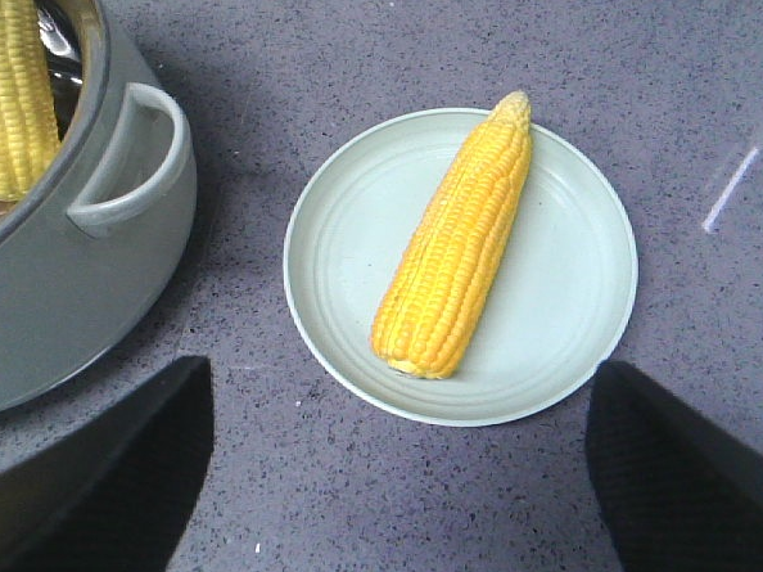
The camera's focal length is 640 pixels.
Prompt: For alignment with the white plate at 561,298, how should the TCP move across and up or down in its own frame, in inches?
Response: 3.6 to the right / 3.5 down

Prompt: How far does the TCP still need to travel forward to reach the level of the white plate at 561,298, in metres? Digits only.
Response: 0.226

